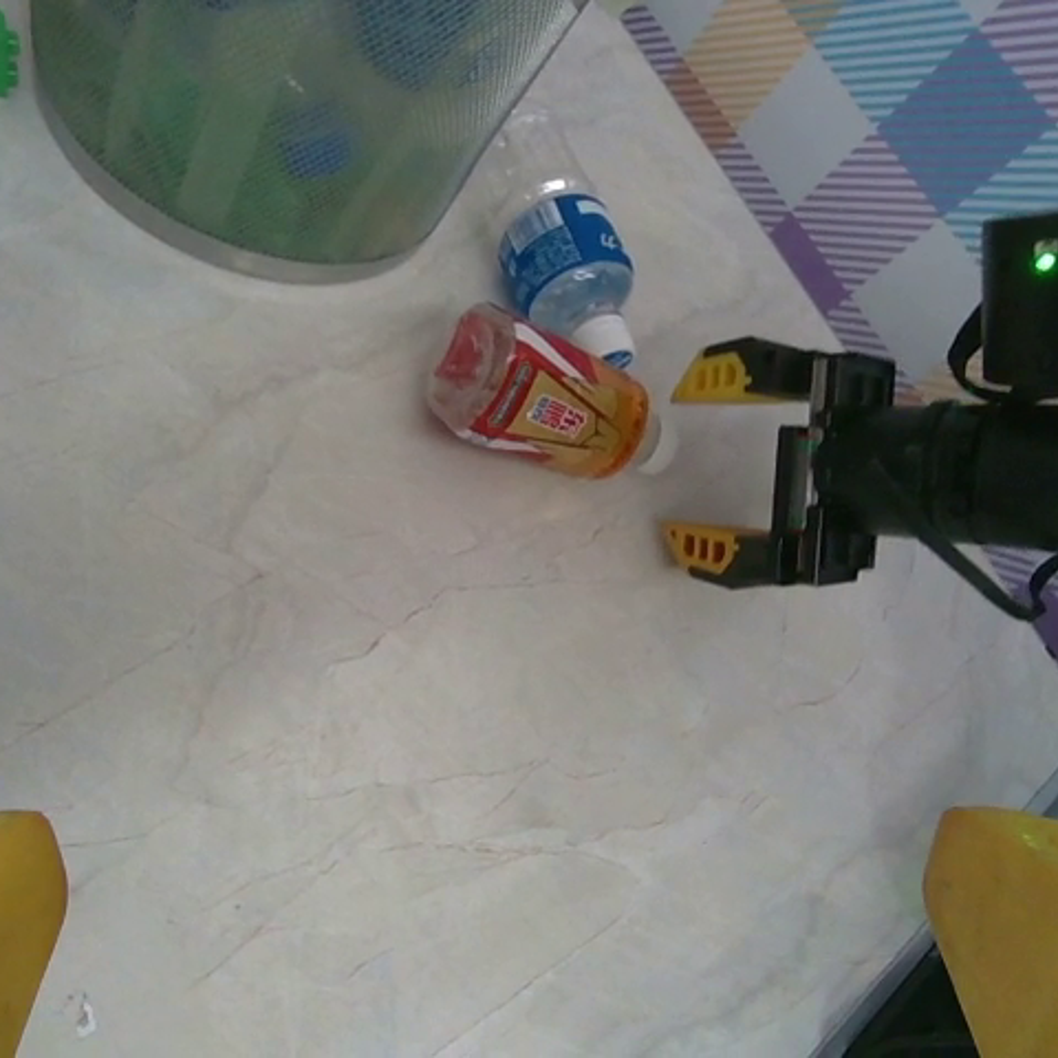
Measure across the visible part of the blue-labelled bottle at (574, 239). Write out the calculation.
Actual size ≈ 6.2 cm
Edges: (504, 271), (612, 222)
Size in the image = √((612 − 504)² + (271 − 222)²) = 119 px
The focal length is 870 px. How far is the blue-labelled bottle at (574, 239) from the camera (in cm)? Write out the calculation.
Depth = focal length × actual size / size in the image = 870 × 6.2 / 119 = 45.3 cm
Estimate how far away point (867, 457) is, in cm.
35.3
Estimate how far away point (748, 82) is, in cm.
71.9
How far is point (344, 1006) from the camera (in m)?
0.292
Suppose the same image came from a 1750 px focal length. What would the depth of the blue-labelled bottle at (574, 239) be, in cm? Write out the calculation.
Depth = focal length × actual size / size in the image = 1750 × 6.2 / 119 = 91.2 cm
